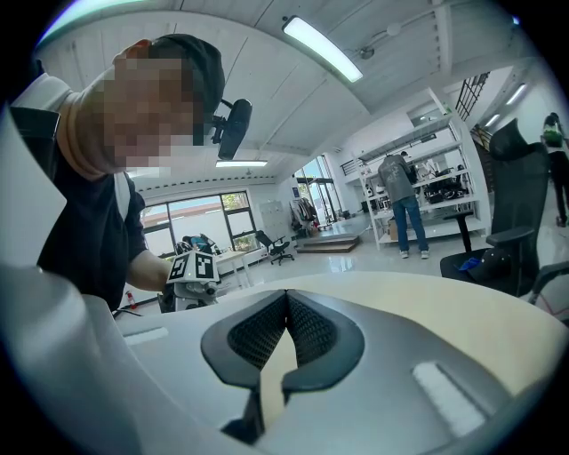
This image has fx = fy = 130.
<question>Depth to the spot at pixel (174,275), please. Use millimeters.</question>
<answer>Looks like 208 millimeters.</answer>
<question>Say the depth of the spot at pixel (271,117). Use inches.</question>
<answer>It's about 79.4 inches away.</answer>
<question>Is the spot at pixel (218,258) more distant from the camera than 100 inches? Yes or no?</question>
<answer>No.</answer>
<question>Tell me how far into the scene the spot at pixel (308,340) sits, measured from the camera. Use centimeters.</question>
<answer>6.8 centimeters.</answer>
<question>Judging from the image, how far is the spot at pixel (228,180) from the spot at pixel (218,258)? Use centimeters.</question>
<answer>approx 302.4 centimeters</answer>
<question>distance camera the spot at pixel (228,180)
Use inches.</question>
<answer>It's roughly 160.4 inches from the lens.</answer>
